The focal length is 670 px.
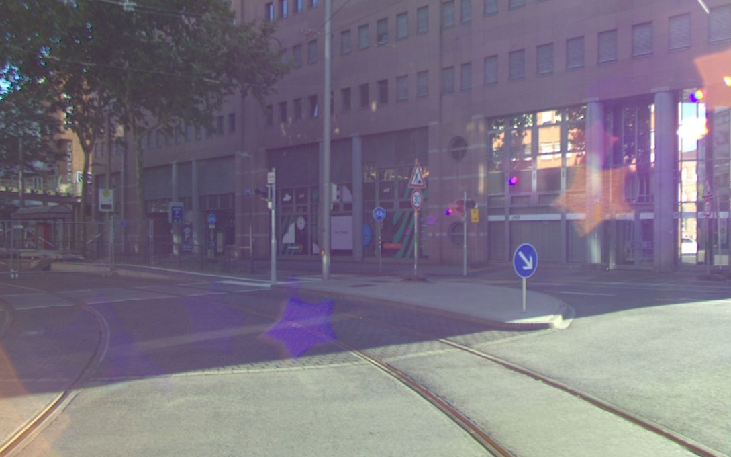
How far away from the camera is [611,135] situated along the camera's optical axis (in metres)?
28.2

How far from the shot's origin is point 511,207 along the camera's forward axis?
100 feet

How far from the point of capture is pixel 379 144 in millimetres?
36042

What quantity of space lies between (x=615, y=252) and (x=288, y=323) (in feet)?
68.8

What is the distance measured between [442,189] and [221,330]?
24.0m

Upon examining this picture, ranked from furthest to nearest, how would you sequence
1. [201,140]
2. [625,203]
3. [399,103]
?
[201,140] → [399,103] → [625,203]

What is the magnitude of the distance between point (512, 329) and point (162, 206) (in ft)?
163

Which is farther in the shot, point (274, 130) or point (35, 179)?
point (35, 179)

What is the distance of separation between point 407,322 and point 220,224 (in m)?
40.6

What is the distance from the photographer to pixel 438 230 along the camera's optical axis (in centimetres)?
3285

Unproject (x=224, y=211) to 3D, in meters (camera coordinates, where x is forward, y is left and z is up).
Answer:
(50.20, 10.56, 1.25)

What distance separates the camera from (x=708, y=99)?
84.6 feet

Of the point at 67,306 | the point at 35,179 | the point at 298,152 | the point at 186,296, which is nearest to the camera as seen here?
the point at 67,306

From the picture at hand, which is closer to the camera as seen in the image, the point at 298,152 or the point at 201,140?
the point at 298,152

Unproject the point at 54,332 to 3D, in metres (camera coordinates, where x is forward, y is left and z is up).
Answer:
(9.77, 4.53, -1.47)

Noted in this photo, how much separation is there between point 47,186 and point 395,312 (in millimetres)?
56989

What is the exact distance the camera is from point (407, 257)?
34.3 metres

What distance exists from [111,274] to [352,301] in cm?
1189

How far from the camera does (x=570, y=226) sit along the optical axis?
2870 cm

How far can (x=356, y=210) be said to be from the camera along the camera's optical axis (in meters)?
36.9

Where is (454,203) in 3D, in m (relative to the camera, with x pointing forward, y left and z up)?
(32.39, -4.33, 1.16)

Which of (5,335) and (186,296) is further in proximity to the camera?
(186,296)

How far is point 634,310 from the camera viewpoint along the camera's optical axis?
39.3 feet
